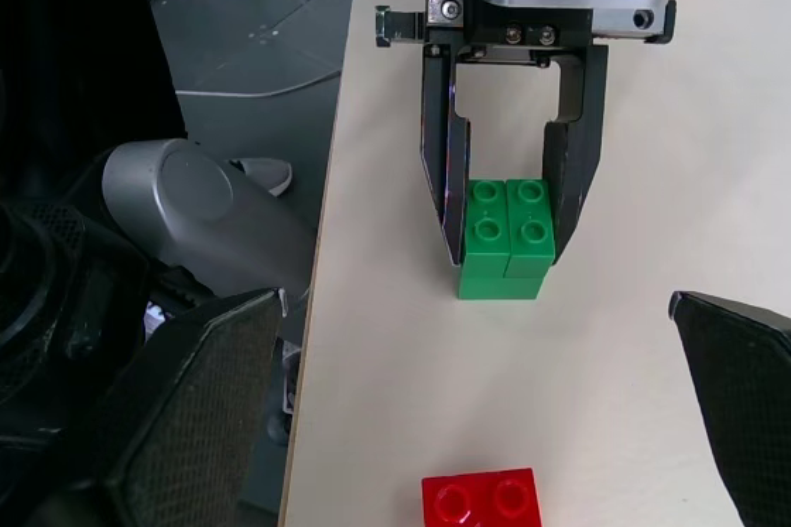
Question: Reading the photo row by row from the bottom, which of the green cube at (531, 259) or the red cube at (482, 516) would you reach first?
A: the green cube B: the red cube
Answer: B

Question: Which vertical rule-of-thirds line is the green cube at (531, 259) farther from: left or right?
A: right B: left
Answer: B

Question: Where should a highlight box go to cover the green cube at (531, 259), right or left?
A: left B: right
Answer: B

